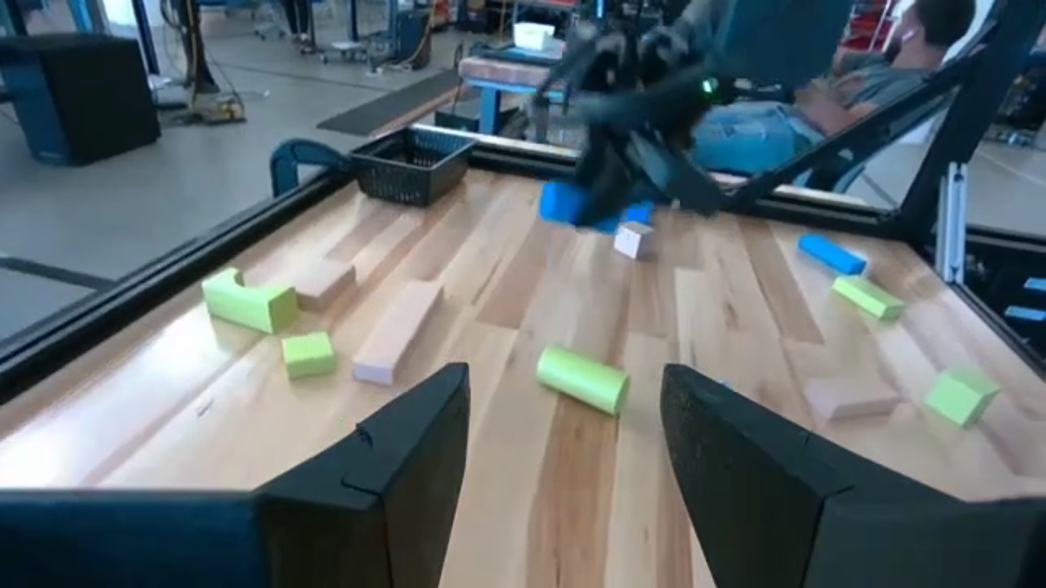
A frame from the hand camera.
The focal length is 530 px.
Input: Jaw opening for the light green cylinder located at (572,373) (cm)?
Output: 3.0 cm
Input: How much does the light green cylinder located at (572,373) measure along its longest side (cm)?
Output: 6.5 cm
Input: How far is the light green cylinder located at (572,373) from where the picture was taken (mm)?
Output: 369 mm
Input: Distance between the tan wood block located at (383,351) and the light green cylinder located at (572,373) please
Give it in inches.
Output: 5.4 in
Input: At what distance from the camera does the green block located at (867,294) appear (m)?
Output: 0.536 m
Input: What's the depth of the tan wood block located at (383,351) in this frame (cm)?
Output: 38.4 cm
